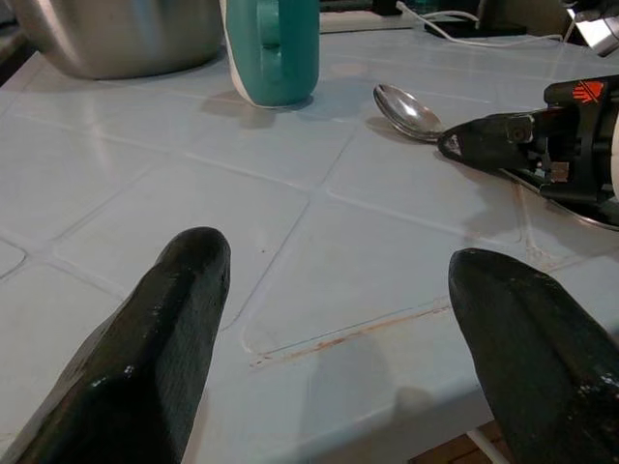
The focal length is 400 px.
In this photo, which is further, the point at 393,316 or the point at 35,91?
the point at 35,91

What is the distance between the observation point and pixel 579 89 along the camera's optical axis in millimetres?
183

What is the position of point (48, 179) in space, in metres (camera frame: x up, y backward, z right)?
(0.033, -0.251, -0.170)

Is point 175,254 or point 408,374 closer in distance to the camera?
point 175,254

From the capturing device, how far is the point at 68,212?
8.56 inches

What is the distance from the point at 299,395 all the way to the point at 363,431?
2.3 centimetres

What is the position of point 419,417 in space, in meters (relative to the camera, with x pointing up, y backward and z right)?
(-0.061, -0.128, 0.034)

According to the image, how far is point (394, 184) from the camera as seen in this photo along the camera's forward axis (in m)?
0.24

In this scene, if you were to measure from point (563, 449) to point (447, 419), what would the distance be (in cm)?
8.2

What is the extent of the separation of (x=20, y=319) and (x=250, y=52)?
0.769 feet

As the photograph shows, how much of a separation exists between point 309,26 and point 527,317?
297mm

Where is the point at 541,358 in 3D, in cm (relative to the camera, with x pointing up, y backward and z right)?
(-2.1, -6.4, 3.7)

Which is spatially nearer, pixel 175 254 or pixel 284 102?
pixel 175 254

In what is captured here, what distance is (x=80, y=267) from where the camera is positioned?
180 mm

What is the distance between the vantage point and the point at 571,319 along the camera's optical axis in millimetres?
65

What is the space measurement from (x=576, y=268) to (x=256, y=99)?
26.1cm

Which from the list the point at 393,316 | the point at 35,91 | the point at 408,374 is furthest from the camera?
the point at 35,91

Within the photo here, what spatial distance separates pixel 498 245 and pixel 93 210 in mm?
215

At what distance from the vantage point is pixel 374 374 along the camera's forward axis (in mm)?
135

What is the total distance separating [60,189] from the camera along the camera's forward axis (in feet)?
0.78

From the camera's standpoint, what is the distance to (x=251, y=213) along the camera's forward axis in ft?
0.70

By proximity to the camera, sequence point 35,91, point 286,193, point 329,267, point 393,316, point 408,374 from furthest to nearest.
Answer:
point 35,91
point 286,193
point 329,267
point 393,316
point 408,374

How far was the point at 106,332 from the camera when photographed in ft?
0.20
